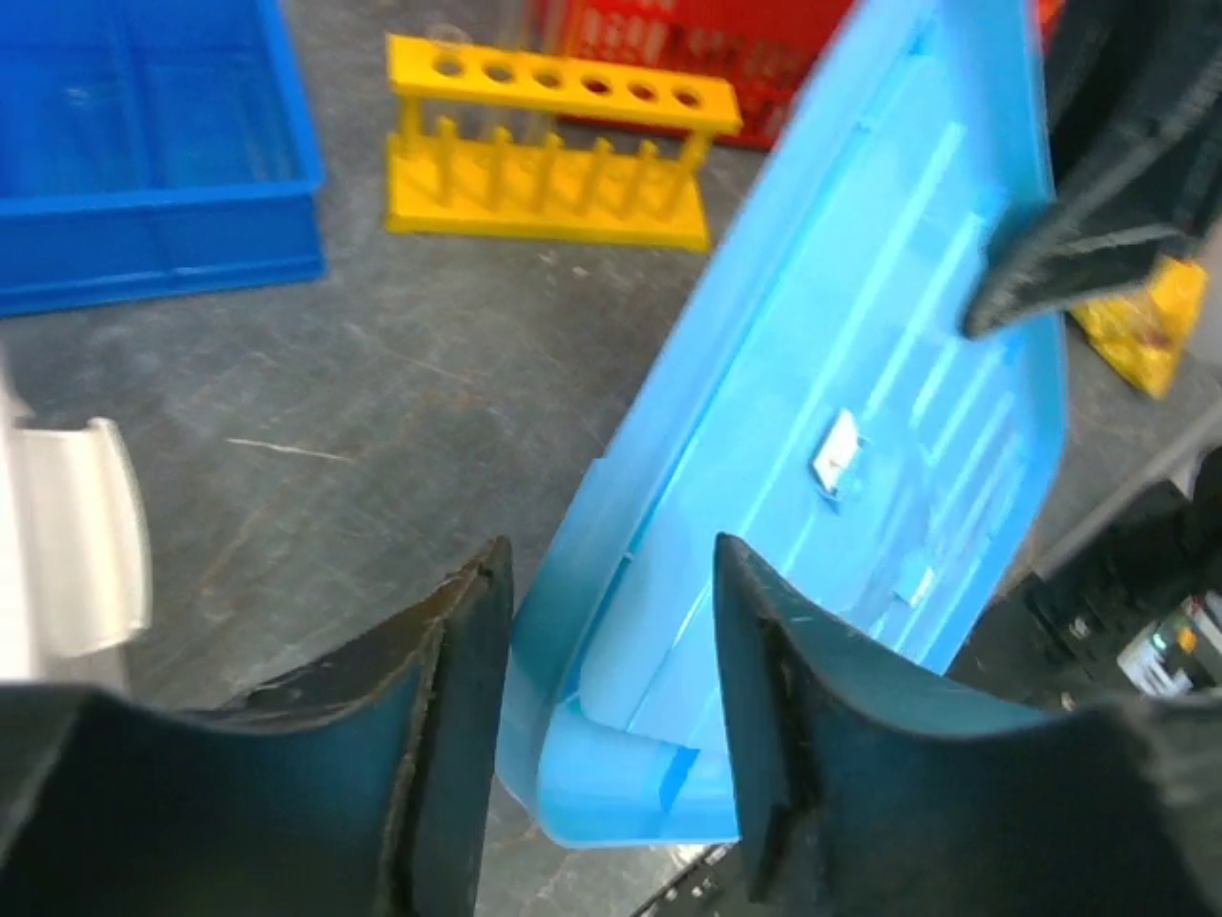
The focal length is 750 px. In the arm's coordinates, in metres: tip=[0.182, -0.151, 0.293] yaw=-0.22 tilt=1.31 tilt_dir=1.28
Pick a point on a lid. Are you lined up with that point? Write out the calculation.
Lid: at (816, 415)
Going straight down, the gripper lands at: (612, 559)
Offset right in the picture ≈ 0.068 m
Offset up in the picture ≈ 0.057 m
Picture right, in the arm's axes = (cos(yaw), sin(yaw)) = (cos(-0.22), sin(-0.22)) = (0.976, -0.218)
Picture up, in the arm's axes = (-sin(yaw), cos(yaw)) = (0.218, 0.976)
Move = offset right × picture right + offset up × picture up = 0.068 × (0.976, -0.218) + 0.057 × (0.218, 0.976) = (0.079, 0.041) m
Target = tip + move = (0.182, -0.151) + (0.079, 0.041) = (0.261, -0.110) m
Distance to move = √(0.079² + 0.041²) = 0.089 m
Lined up (within 0.02 m)? 0.089 ≥ 0.02, so no
